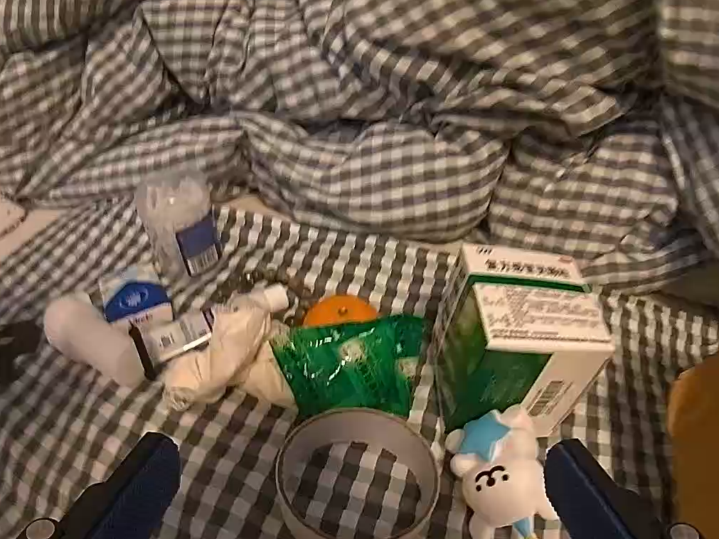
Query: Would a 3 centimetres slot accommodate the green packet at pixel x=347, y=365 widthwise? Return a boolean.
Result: false
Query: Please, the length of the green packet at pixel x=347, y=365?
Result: 8.1 centimetres
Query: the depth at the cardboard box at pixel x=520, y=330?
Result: 20.3 centimetres
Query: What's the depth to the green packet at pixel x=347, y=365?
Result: 24.7 centimetres
